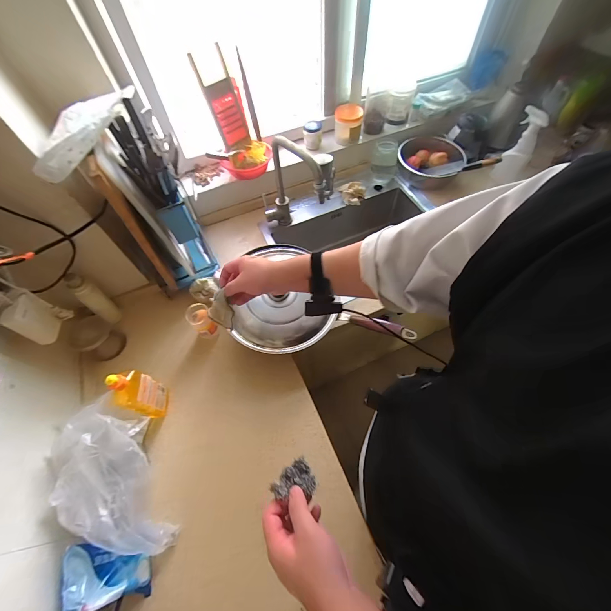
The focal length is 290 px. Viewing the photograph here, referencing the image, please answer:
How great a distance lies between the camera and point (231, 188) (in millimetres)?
1049

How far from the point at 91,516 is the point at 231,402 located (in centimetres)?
33.1

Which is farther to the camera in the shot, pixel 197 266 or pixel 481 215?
pixel 197 266

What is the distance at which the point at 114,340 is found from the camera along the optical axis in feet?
2.871

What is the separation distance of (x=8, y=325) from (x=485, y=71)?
1.801 meters

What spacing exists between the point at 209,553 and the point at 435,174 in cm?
131.4

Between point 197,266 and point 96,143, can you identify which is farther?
point 197,266

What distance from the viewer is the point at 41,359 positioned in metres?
0.670

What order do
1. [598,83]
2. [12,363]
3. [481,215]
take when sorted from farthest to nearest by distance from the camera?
1. [598,83]
2. [12,363]
3. [481,215]

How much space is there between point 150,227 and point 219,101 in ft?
1.622

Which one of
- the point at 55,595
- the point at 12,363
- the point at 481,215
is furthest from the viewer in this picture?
the point at 12,363

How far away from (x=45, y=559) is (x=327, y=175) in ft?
3.343

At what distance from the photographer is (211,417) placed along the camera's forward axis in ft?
2.455

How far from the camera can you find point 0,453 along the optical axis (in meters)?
0.511

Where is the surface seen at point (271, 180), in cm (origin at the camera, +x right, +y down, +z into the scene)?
(-12.8, -46.7, 108.4)

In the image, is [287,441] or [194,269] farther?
[194,269]

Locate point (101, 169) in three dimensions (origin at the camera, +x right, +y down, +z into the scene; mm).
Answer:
(-386, -257, 550)

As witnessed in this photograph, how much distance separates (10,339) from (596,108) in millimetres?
2038

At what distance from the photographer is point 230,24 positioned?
0.959 metres

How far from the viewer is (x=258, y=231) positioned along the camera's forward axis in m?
1.125

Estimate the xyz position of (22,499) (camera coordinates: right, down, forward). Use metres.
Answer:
(-0.505, 0.347, 0.520)

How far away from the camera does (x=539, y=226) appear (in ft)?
0.901

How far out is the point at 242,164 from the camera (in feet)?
3.240
